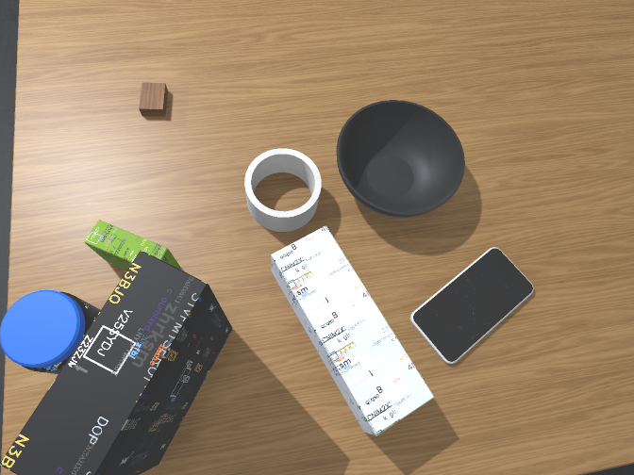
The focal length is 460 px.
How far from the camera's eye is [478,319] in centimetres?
55.2

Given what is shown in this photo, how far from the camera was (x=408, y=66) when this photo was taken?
68.1 cm

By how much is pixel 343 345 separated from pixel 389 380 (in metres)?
0.06

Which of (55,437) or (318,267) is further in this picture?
(318,267)

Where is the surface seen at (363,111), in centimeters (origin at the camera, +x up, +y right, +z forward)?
(15.9, 5.9, 58.2)

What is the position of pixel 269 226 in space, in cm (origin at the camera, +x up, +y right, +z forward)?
(1.3, -5.9, 56.7)

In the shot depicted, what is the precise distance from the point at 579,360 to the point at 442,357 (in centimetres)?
17.0

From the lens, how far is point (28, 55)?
2.074 ft

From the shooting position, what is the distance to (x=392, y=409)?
45.1 cm

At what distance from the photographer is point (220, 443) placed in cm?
49.0

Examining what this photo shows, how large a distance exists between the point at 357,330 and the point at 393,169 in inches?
9.54

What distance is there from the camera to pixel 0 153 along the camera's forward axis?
4.133ft

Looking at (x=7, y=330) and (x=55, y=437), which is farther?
(x=7, y=330)

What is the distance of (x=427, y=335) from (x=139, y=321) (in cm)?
34.2

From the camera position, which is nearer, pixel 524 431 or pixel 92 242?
pixel 92 242

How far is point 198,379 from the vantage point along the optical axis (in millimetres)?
471

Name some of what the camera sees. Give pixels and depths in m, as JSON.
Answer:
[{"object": "block", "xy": [153, 99], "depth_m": 0.606}, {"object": "box", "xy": [124, 246], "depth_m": 0.478}, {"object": "phone", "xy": [471, 304], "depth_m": 0.558}]

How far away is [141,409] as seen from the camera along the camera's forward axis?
0.31 metres
